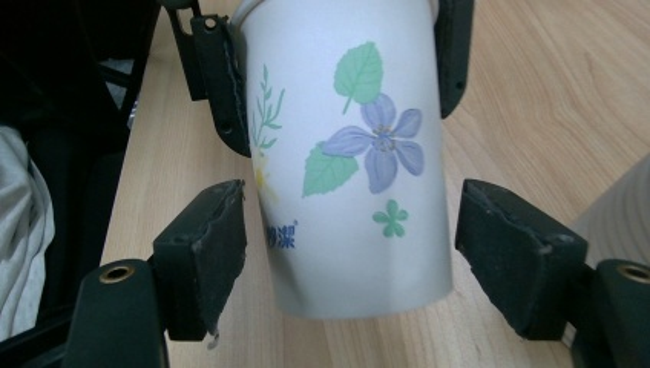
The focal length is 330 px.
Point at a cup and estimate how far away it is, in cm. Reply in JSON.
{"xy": [338, 59], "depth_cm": 8.0}
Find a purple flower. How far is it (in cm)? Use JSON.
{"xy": [391, 149], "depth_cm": 8.1}
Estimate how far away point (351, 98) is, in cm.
8.0
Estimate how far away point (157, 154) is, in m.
0.254
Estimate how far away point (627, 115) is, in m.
0.205
